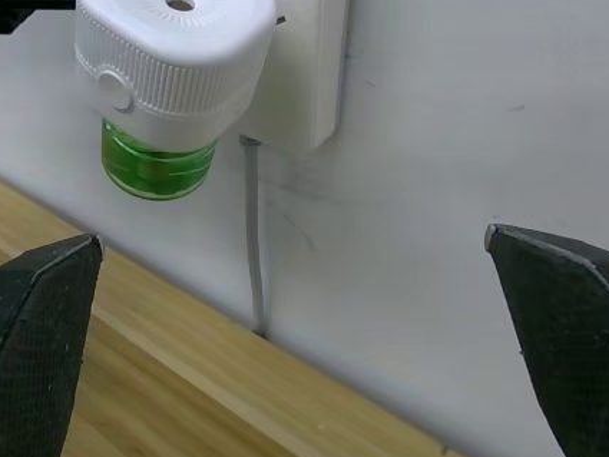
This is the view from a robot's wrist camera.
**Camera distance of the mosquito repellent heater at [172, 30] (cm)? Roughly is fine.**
13cm.

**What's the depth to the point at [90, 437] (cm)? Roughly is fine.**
33cm.

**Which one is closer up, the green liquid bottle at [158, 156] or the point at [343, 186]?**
The green liquid bottle at [158, 156].

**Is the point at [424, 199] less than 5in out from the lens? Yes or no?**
No.

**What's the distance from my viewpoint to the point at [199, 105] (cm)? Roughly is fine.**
15cm.

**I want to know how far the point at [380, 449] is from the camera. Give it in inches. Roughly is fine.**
13in.

